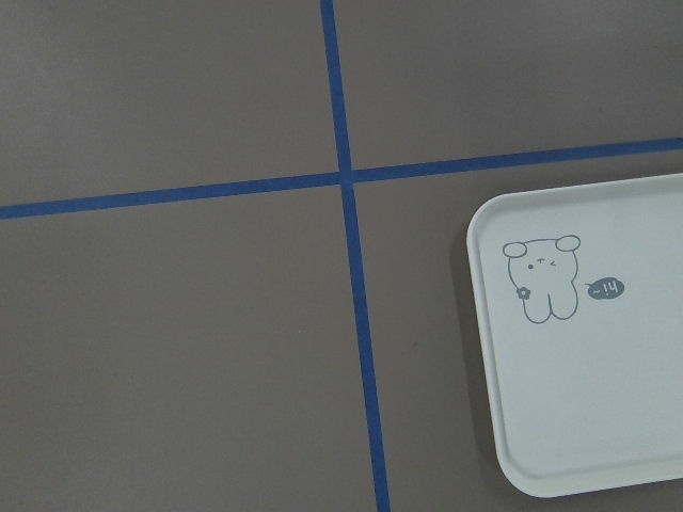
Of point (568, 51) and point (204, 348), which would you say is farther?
point (568, 51)

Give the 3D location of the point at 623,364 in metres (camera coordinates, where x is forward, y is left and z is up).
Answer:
(0.373, -0.212, -0.080)

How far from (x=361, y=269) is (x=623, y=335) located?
0.205 metres

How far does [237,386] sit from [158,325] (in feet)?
0.243

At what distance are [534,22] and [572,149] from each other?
0.106m

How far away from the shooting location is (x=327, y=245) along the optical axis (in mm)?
376

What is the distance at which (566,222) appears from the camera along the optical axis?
1.247 ft

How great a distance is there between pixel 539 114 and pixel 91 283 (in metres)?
0.366

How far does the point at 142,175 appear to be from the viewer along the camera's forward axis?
14.84 inches

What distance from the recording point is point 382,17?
391 mm

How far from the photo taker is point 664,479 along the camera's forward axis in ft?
1.185

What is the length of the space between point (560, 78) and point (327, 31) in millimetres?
188

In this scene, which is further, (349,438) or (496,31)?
(496,31)

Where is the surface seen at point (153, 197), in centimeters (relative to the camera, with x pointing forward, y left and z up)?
(37.6, 14.3, 4.6)

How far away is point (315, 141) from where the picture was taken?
0.382m

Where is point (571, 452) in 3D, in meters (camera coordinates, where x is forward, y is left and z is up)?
(0.367, -0.170, -0.144)

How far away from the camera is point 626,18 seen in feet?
1.298

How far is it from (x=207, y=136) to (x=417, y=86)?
16.7 cm

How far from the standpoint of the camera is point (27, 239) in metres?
0.371

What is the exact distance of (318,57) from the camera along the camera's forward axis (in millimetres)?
387
